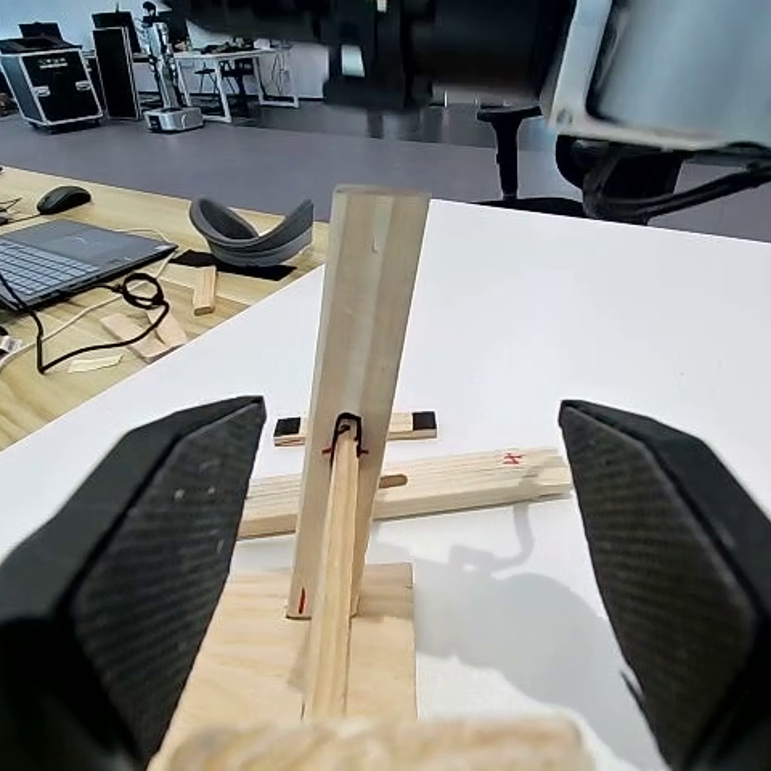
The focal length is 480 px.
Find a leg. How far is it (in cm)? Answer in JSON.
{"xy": [360, 370], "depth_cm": 15.1}
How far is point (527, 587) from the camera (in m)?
0.296
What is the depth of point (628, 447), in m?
0.074
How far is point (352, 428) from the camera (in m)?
0.156
